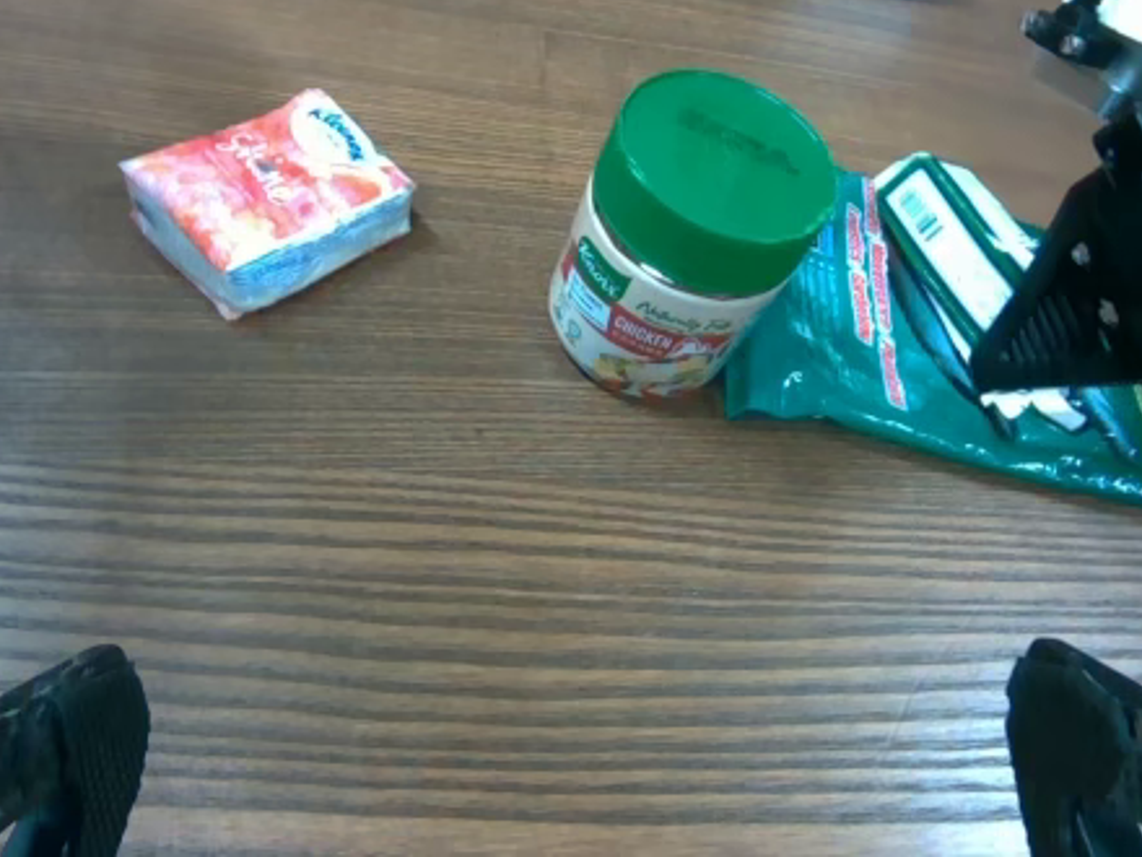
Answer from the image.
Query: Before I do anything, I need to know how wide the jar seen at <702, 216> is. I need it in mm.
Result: Around 60 millimetres
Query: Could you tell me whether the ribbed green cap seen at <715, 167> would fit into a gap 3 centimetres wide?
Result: No
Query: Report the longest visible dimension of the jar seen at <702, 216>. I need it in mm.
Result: Around 101 millimetres
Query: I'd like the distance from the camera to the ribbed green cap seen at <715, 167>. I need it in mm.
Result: Around 228 millimetres
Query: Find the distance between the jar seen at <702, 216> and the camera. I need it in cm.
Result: Around 21.9 centimetres
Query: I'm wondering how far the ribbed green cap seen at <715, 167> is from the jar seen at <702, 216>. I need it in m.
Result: Around 0.018 metres
